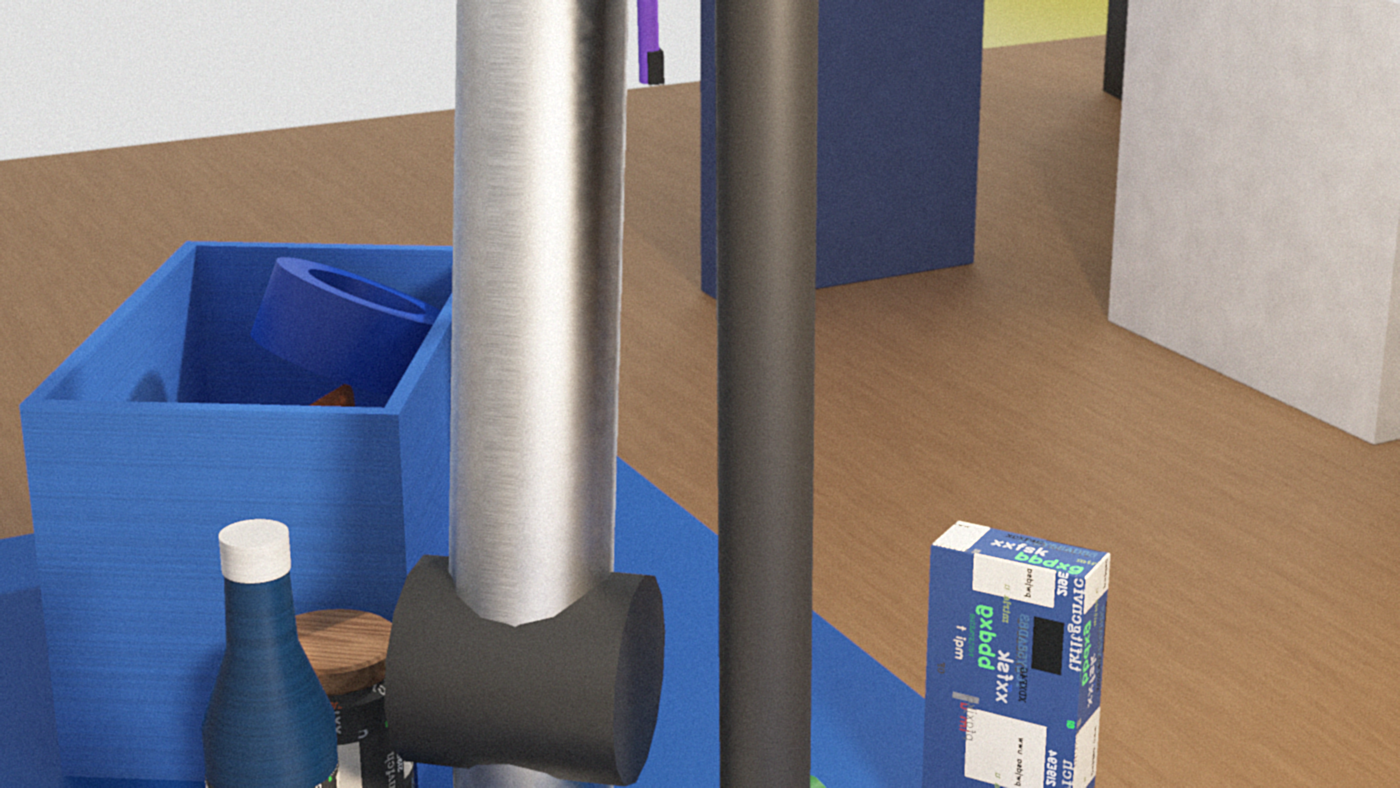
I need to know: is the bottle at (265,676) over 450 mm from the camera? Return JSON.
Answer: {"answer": true}
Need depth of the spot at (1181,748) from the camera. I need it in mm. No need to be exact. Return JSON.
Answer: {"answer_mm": 2752}
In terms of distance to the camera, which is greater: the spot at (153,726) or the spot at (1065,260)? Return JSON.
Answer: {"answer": "spot at (1065,260)"}
